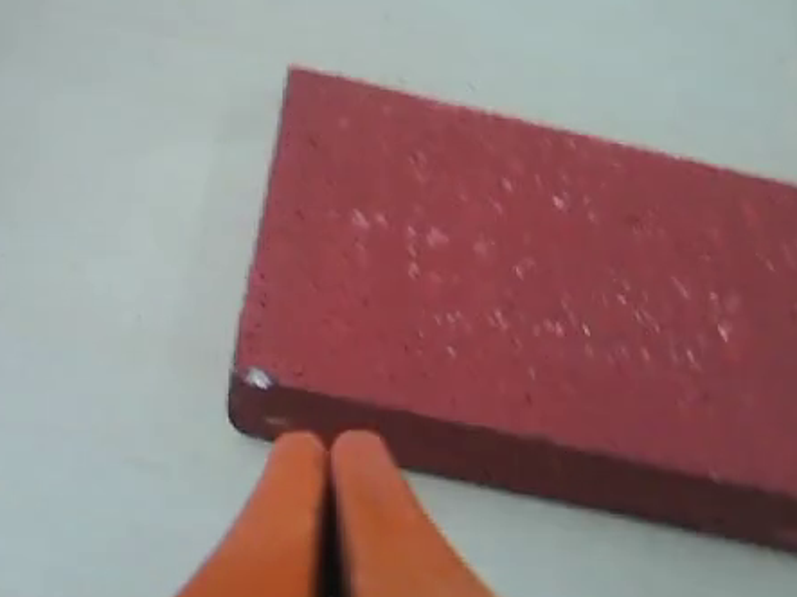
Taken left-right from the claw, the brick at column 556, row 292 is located 7.5 cm to the right.
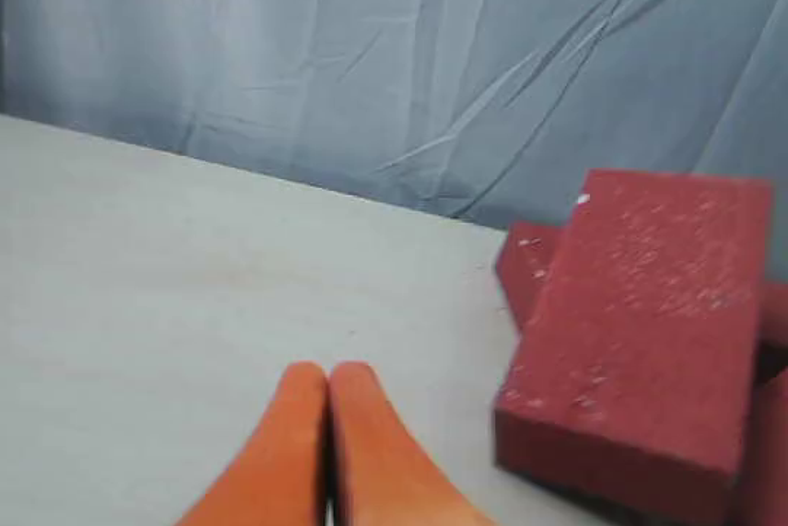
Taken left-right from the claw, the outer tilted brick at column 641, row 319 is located 18.2 cm to the right.
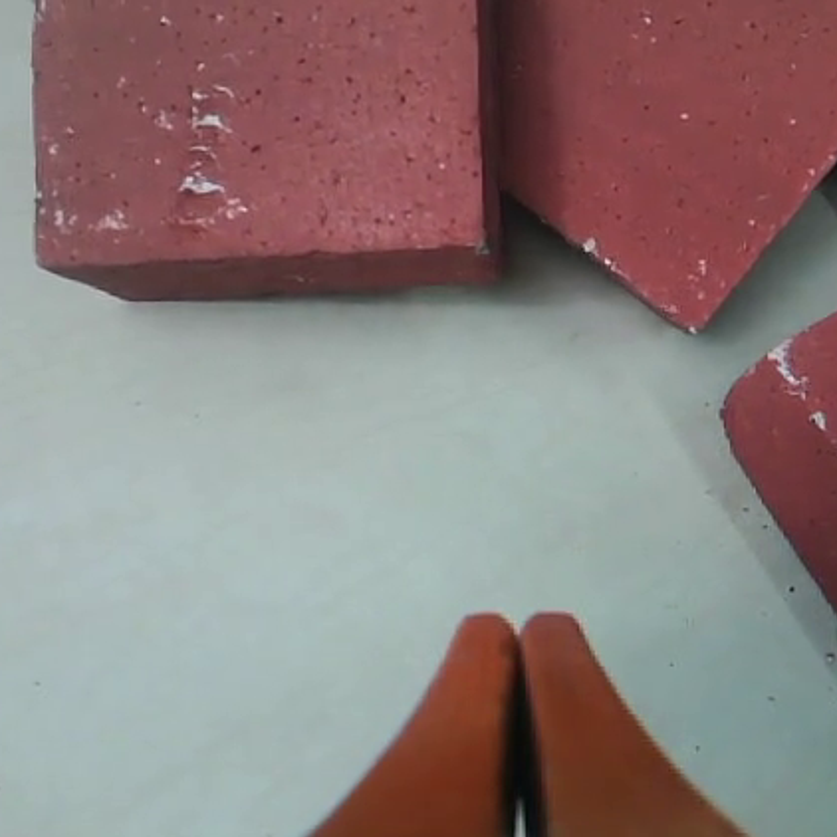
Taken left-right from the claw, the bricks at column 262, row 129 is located 6.5 cm to the left.
